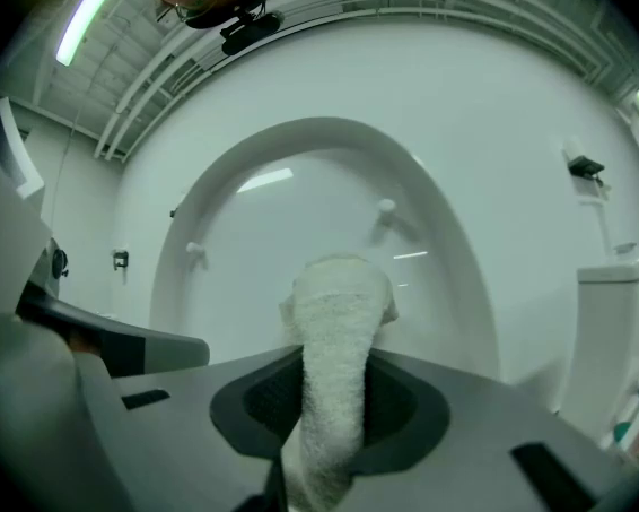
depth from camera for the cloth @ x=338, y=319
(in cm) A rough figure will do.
about 8 cm
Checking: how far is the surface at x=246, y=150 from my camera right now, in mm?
about 235 mm
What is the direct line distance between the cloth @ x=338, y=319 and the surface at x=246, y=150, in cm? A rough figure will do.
about 28 cm
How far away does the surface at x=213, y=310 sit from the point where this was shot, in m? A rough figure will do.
about 0.20 m
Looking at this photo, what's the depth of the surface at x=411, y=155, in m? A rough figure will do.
about 0.14 m
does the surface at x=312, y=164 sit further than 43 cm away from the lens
nope
